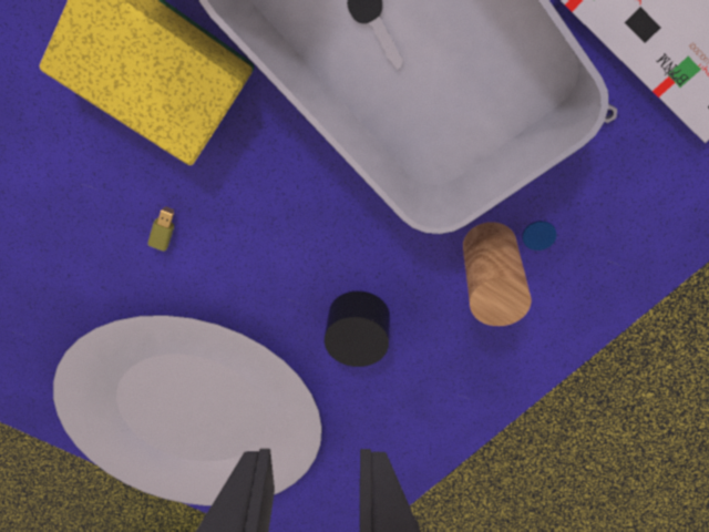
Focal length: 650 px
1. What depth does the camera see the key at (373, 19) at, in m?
0.372
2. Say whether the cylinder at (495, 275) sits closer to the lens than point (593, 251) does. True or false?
True
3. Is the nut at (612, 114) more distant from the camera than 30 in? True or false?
False
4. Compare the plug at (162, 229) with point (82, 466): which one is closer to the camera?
plug at (162, 229)
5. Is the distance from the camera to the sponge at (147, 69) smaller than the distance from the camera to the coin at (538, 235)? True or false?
True
